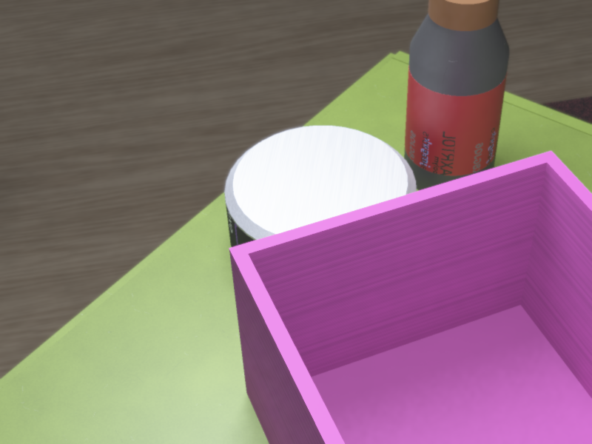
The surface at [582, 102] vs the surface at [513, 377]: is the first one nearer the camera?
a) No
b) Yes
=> a) No
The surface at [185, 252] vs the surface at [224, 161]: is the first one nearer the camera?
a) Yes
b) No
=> a) Yes
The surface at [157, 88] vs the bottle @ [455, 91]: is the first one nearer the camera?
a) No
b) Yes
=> a) No
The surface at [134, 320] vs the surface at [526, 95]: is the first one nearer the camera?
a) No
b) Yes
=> b) Yes
